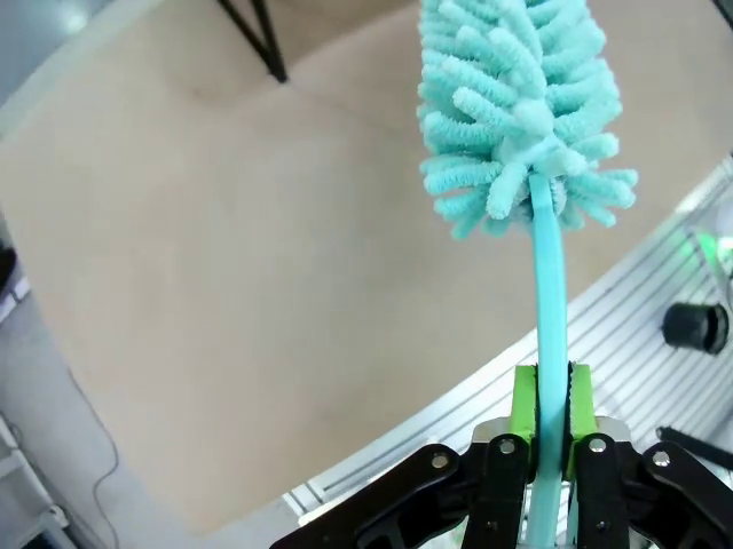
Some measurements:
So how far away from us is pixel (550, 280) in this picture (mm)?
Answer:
About 133 mm from the camera.
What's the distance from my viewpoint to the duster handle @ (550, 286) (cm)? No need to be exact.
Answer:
Approximately 13 cm.
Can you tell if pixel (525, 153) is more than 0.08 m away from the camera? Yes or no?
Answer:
Yes.
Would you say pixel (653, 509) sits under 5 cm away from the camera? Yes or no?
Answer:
No.
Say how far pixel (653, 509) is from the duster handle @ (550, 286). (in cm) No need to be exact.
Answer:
Around 8 cm.
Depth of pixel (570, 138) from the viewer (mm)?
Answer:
It's about 135 mm away.
